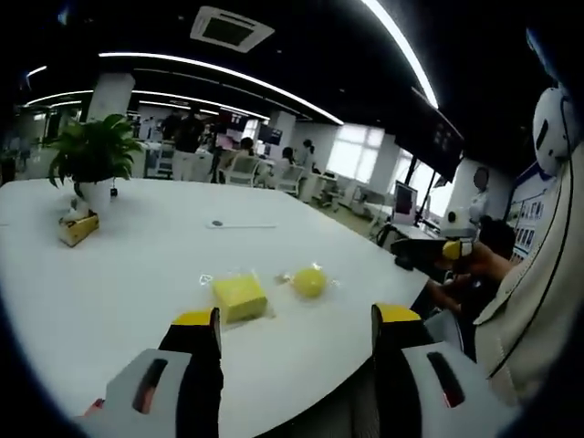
Does the spot at (355,206) lie farther from the camera than the spot at (390,296)?
Yes

The spot at (159,257) — depth, in mm?
Roughly 370 millimetres

Which is at less depth: the spot at (257,245) or the spot at (328,173)?
The spot at (257,245)

Compare the depth of the spot at (356,204) and the spot at (281,247). Which is farther?
The spot at (356,204)

Now find how far the spot at (281,247) is from the spot at (257,245). (in mm)
Roughly 79 millimetres

I need the actual distance from the spot at (328,173) to the spot at (390,296), not the on-screen one. (in mm)
Roughly 5221 millimetres

